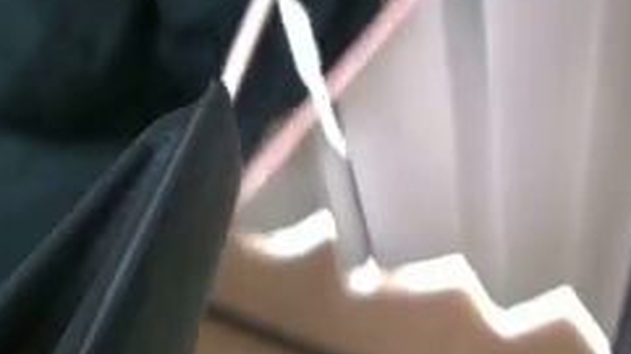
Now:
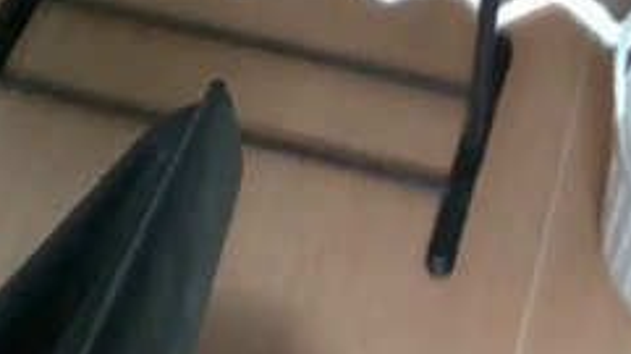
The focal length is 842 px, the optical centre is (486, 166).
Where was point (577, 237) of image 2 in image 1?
out of view
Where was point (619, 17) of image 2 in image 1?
out of view
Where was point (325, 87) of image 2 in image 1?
out of view
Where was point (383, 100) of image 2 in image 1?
out of view
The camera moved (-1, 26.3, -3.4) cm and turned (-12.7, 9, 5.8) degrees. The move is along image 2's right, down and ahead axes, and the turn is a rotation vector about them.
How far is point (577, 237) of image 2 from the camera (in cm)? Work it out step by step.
Match in image 1: out of view, so can't triangulate
Depth ~ 127.6 cm
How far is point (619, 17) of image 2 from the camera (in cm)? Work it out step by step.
Match in image 1: out of view, so can't triangulate
Depth ~ 141.7 cm
